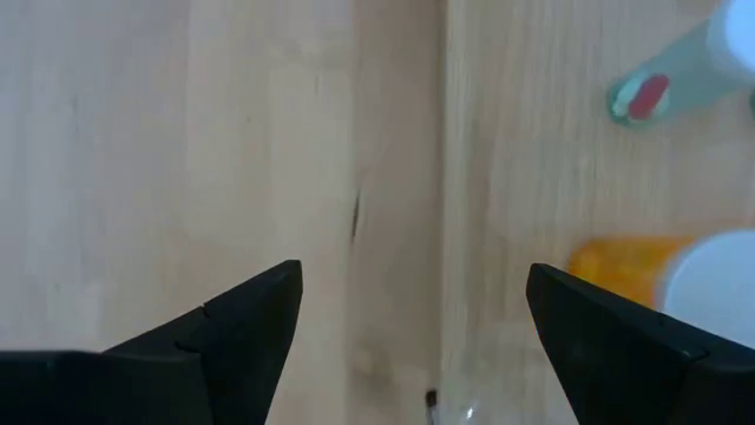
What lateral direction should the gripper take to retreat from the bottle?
Left
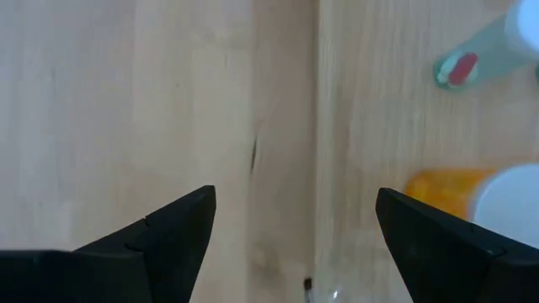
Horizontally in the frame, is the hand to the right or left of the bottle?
Left
